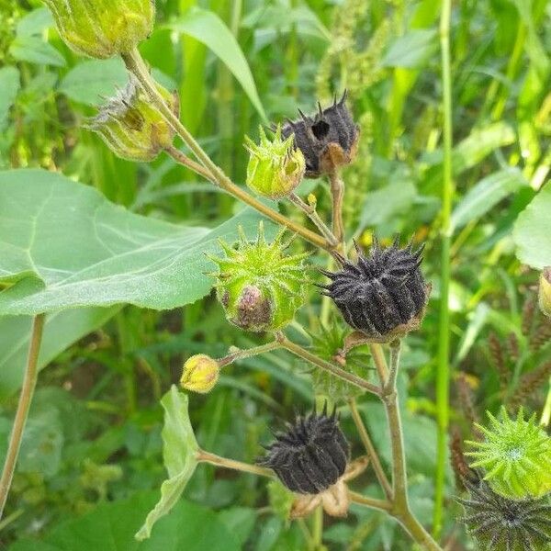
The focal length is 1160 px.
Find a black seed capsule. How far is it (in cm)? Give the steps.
Pixel: (379, 288)
Edges: (337, 307), (420, 272)
Size in pixels = sqrt((420 - 337)^2 + (307 - 272)^2) = 90 px
True size ≈ 1.9 cm
Depth = focal length * true size / size in pixels = 1160 * 1.9 / 90 = 24.5 cm
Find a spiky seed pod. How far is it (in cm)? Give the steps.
Pixel: (260, 283)
Edges: (241, 229), (270, 330)
Size in pixels = sqrt((270 - 241)^2 + (330 - 229)^2) = 105 px
True size ≈ 2.2 cm
Depth = focal length * true size / size in pixels = 1160 * 2.2 / 105 = 24.3 cm
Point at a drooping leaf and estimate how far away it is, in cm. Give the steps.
Pixel: (173, 456)
Edges: (147, 537), (184, 394)
Size in pixels = sqrt((184 - 147)^2 + (537 - 394)^2) = 148 px
True size ≈ 3.7 cm
Depth = focal length * true size / size in pixels = 1160 * 3.7 / 148 = 29.0 cm
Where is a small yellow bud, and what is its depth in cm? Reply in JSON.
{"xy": [200, 374], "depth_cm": 24.9}
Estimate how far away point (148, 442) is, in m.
0.42
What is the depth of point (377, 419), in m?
0.39
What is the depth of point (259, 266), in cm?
24.5
